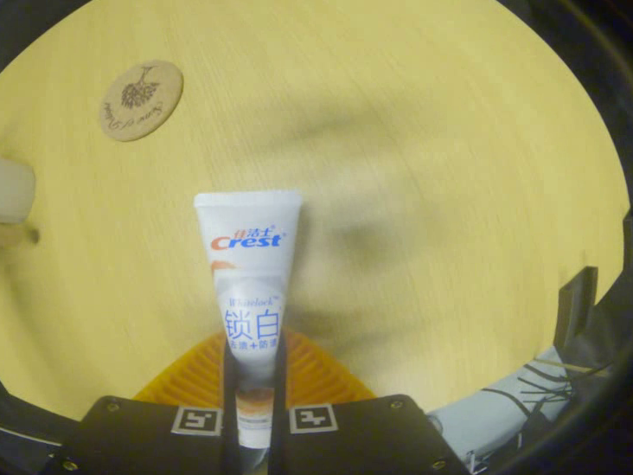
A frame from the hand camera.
the surface at <328, 272> depth (meters) = 0.18
lens-to-pale yellow wood-grain bench seen at <392, 119> distance (meters) = 0.18
the surface at <328, 272> to the surface at <209, 420> dist (meters) = 0.13
the surface at <329, 133> camera distance (meters) = 0.19
